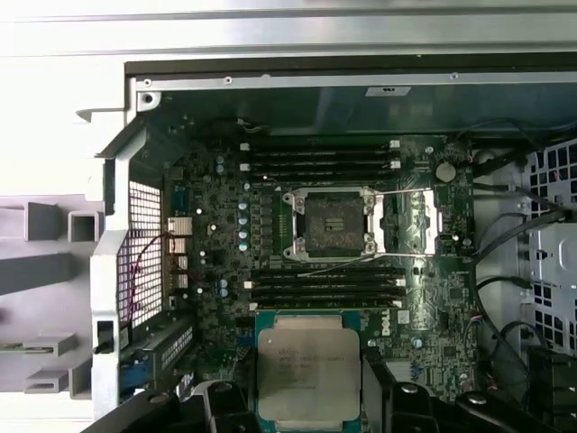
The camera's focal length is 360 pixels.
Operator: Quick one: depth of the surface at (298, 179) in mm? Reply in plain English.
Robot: About 363 millimeters from the camera.
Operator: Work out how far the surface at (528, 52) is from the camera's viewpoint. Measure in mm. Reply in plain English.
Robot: It's about 215 millimeters away.
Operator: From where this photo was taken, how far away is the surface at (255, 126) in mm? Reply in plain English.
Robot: I'd say 335 millimeters.
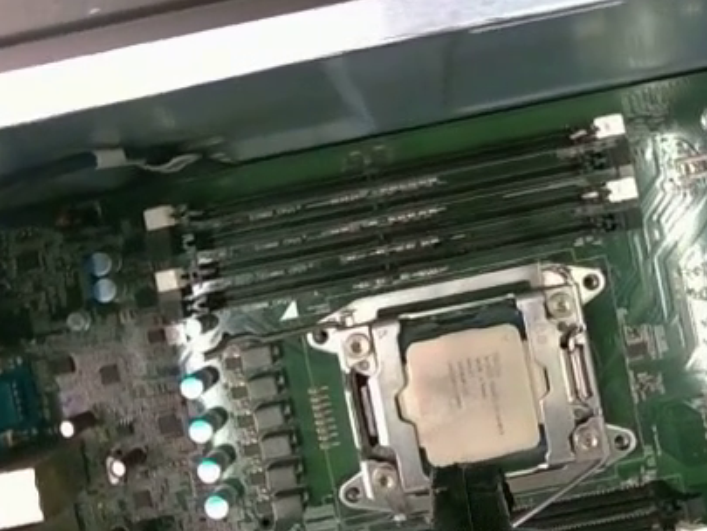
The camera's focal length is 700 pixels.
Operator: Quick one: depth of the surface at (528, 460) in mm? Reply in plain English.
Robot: About 230 millimeters from the camera.
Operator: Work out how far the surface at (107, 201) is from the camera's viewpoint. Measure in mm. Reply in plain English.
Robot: It's about 247 millimeters away.
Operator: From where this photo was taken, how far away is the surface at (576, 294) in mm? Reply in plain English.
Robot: I'd say 227 millimeters.
